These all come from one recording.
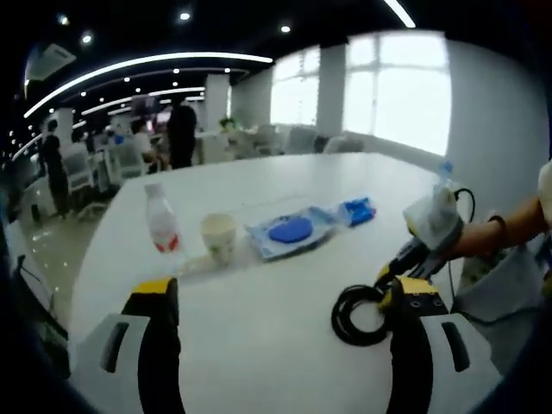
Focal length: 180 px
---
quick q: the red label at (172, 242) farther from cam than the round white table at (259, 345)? Yep
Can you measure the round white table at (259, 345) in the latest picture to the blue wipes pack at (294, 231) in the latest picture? 263 millimetres
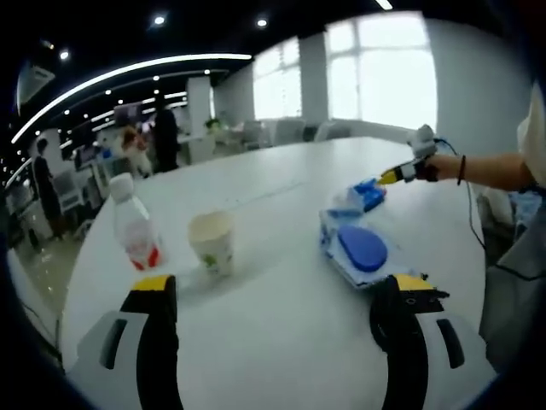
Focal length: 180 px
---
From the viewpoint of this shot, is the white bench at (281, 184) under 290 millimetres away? Nope
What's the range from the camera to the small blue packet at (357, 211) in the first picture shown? 506 millimetres
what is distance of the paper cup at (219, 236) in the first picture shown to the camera 283 millimetres
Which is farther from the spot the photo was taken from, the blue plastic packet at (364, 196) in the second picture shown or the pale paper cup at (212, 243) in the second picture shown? The blue plastic packet
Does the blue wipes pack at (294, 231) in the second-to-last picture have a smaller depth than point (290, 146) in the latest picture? Yep
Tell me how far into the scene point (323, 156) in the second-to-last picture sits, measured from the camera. 1346 millimetres
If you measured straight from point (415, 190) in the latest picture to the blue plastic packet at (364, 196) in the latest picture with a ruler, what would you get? 245 millimetres
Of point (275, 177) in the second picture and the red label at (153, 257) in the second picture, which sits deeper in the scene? Point (275, 177) in the second picture
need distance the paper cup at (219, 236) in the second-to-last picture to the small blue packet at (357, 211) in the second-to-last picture 392 millimetres
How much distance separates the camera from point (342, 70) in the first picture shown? 2351 millimetres
